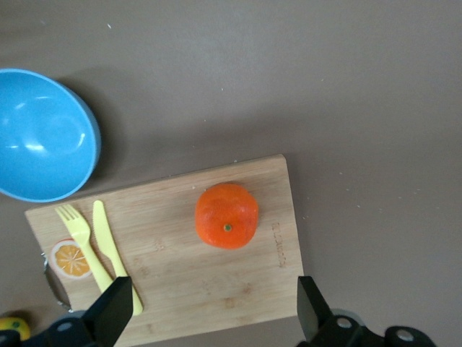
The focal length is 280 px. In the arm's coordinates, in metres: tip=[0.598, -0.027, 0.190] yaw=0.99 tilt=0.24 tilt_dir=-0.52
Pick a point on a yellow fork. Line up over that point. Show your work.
Yellow fork: pixel (83, 242)
Spot straight below the gripper: (221, 189)
Gap right in the image ≈ -0.177 m
Gap up in the image ≈ -0.077 m
Image right, in the arm's axes = (cos(yaw), sin(yaw)) = (cos(0.99), sin(0.99)) = (0.549, 0.836)
Image up, in the arm's axes = (-sin(yaw), cos(yaw)) = (-0.836, 0.549)
Move = gap right × image right + gap up × image up = -0.177 × (0.549, 0.836) + (-0.077) × (-0.836, 0.549) = (-0.033, -0.190) m
Goal = tip + move = (0.598, -0.027) + (-0.033, -0.190) = (0.565, -0.217) m
Length of the move = √((-0.033)² + (-0.190)²) = 0.193 m
Lined up already (within 0.02 m)? 0.193 ≥ 0.02, so no
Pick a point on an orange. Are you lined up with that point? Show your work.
Orange: pixel (227, 216)
Spot straight below the gripper: (221, 189)
Gap right in the image ≈ 0.006 m
Gap up in the image ≈ -0.021 m
Image right, in the arm's axes = (cos(yaw), sin(yaw)) = (cos(0.99), sin(0.99)) = (0.549, 0.836)
Image up, in the arm's axes = (-sin(yaw), cos(yaw)) = (-0.836, 0.549)
Move = gap right × image right + gap up × image up = 0.006 × (0.549, 0.836) + (-0.021) × (-0.836, 0.549) = (0.021, -0.007) m
Goal = tip + move = (0.598, -0.027) + (0.021, -0.007) = (0.619, -0.034) m
Length of the move = √(0.021² + (-0.007)²) = 0.022 m
Lined up (within 0.02 m)? 0.022 ≥ 0.02, so no
